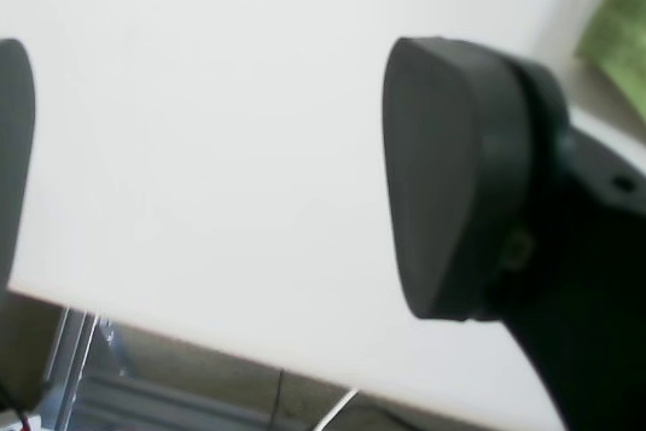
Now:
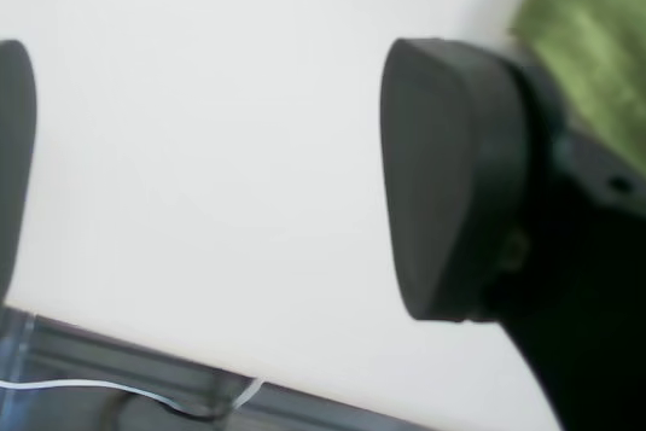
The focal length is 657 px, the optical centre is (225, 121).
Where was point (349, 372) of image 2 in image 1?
[434, 378]
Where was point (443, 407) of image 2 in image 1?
[529, 412]
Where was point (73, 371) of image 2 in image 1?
[123, 423]
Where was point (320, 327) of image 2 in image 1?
[404, 335]
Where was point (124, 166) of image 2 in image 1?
[211, 185]
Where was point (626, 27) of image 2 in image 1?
out of view
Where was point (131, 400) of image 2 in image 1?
out of view
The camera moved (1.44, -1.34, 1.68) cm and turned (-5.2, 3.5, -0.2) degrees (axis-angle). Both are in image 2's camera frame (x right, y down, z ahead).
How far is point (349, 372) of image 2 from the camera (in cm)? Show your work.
Match in image 1: (434, 378)
Lens distortion: small
Corrected for the turn = (434, 378) rotated by (5.2, -3.5, 0.2) degrees = (384, 308)
Disparity in y = 308 - 372 = -64 px
Pixels from centre = 308 - 121 = 187 px
Depth = (focal length * move down - pixels from centre * move ahead) / disparity = (657 * (-1.34) - 187 * 1.68) / (-64) = (-880.38 - 314.16) / (-64) = -1194.54 / (-64) = 18.7 cm
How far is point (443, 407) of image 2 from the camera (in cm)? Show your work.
Match in image 1: (529, 412)
Lens distortion: small
Corrected for the turn = (529, 412) rotated by (5.2, -3.5, 0.2) degrees = (471, 338)
Disparity in y = 338 - 407 = -69 px
Pixels from centre = 338 - 121 = 217 px
Depth = (focal length * move down - pixels from centre * move ahead) / disparity = (657 * (-1.34) - 217 * 1.68) / (-69) = (-880.38 - 364.56) / (-69) = -1244.94 / (-69) = 18.0 cm
